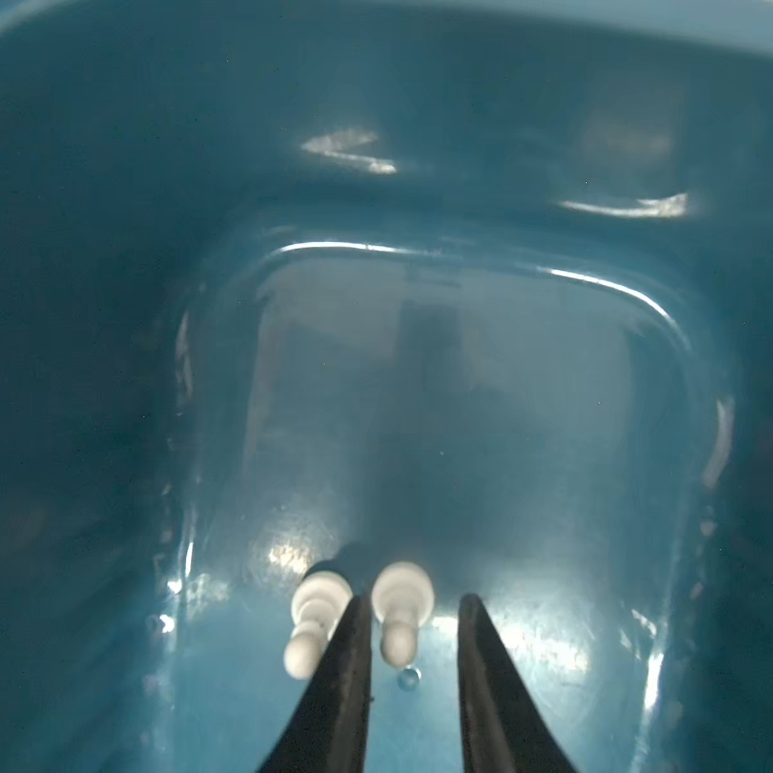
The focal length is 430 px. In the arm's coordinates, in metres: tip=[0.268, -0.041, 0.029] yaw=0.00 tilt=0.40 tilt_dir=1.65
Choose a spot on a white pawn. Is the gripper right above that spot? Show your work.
White pawn: at (399, 618)
Spot straight below the gripper: (414, 610)
Offset right in the picture ≈ -0.004 m
Offset up in the picture ≈ -0.004 m
Picture right, in the arm's axes = (cos(yaw), sin(yaw)) = (cos(0.00), sin(0.00)) = (1.000, 0.000)
Picture up, in the arm's axes = (-sin(yaw), cos(yaw)) = (0.000, 1.000)
Move = offset right × picture right + offset up × picture up = -0.004 × (1.000, 0.000) + (-0.004) × (0.000, 1.000) = (-0.004, -0.004) m
Goal = tip + move = (0.268, -0.041) + (-0.004, -0.004) = (0.264, -0.045) m
Distance to move = √((-0.004)² + (-0.004)²) = 0.006 m
Lined up (within 0.02 m)? 0.006 < 0.02, so yes
